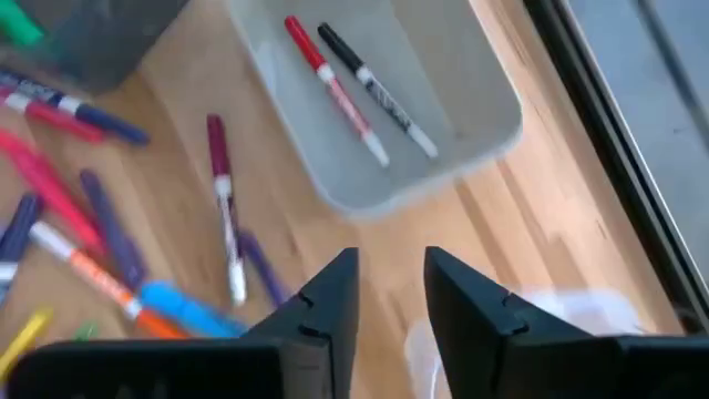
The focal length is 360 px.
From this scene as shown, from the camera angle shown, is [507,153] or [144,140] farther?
[507,153]

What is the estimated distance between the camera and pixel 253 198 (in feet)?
0.865

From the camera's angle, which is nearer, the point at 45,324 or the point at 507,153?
the point at 45,324

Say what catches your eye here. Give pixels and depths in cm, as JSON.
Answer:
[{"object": "black marker", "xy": [374, 91], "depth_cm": 27.9}]

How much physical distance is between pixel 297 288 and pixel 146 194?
12.5cm

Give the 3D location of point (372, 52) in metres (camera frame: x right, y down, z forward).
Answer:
(0.009, -0.117, 0.287)

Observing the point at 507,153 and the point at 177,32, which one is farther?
the point at 507,153

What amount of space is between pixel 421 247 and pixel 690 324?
251 millimetres

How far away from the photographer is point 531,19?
314mm

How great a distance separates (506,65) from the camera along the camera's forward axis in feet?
1.011

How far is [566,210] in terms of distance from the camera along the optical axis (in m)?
0.305

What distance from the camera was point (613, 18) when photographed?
1.052 feet

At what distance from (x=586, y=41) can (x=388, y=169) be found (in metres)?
0.206

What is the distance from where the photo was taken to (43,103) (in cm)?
23.7

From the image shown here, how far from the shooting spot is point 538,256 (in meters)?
0.297

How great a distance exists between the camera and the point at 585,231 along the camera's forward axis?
30.6 cm

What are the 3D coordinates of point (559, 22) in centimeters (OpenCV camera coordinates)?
(16.8, -15.0, 30.2)

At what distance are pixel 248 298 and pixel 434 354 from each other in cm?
14.6
